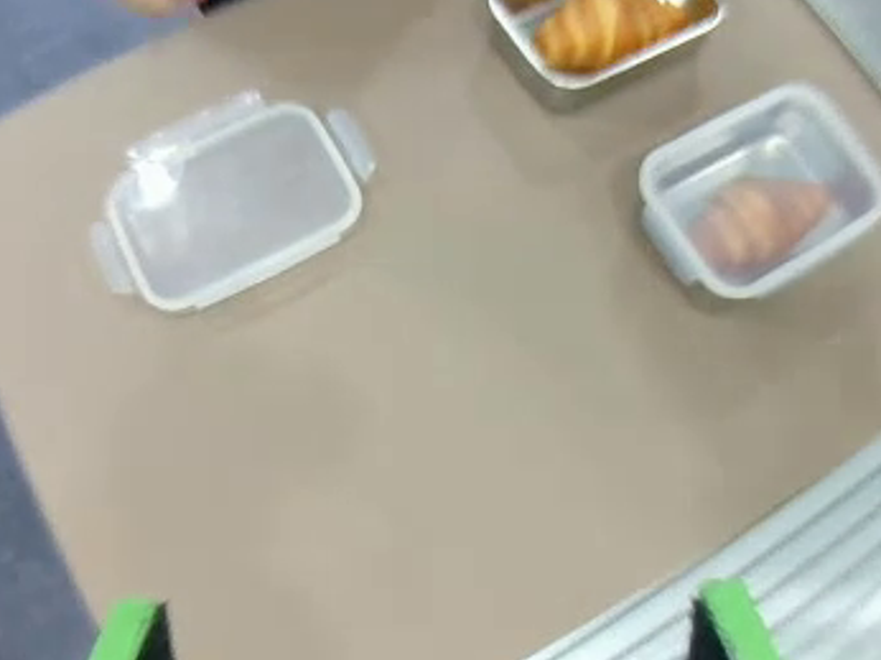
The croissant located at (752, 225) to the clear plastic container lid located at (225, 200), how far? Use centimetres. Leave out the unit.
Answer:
40.9
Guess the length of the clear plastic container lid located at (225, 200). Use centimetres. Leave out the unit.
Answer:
22.6
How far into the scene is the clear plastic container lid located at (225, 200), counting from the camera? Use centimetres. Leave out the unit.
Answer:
70.6
